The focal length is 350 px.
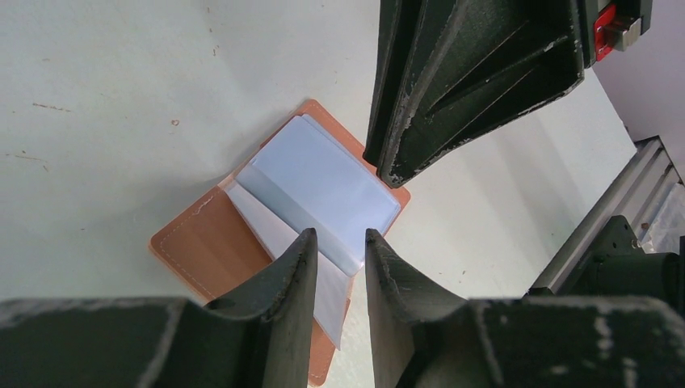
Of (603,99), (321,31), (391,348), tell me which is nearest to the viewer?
(391,348)

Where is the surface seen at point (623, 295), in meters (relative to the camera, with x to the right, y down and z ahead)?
(0.252, 0.091, 0.311)

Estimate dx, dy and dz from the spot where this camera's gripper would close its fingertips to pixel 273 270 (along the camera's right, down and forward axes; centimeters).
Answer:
(-1.8, 0.3, -5.2)

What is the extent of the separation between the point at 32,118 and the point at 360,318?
0.214 meters

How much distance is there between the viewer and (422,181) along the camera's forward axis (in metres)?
0.282

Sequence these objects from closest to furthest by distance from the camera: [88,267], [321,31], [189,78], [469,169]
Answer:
[88,267], [189,78], [321,31], [469,169]

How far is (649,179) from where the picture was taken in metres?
0.470

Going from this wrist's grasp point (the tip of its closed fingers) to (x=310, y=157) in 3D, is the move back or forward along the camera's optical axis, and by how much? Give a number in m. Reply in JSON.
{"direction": "forward", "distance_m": 0.076}

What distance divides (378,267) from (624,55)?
605 mm

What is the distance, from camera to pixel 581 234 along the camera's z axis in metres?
0.368

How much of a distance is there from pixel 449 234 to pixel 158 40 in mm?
247

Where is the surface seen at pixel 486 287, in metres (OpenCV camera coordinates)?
(0.119, 0.077, 0.288)

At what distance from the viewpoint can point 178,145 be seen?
0.662 feet

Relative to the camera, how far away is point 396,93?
135mm

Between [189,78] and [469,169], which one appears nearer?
[189,78]

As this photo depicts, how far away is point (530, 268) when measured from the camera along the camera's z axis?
31.8cm

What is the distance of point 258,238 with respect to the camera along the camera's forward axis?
19.6 cm

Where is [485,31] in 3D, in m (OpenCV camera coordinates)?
(0.046, -0.053, 0.112)

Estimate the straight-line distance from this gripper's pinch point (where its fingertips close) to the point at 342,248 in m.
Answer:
0.073

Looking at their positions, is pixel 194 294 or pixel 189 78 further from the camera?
pixel 189 78

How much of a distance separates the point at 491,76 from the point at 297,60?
0.170 metres

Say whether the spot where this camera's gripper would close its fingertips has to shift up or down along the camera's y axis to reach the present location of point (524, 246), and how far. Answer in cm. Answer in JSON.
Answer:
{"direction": "down", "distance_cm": 3.0}

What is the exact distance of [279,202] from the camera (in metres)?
0.210

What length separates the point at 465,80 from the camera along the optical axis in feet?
0.400

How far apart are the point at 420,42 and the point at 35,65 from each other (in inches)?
7.80

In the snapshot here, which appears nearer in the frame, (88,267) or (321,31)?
(88,267)
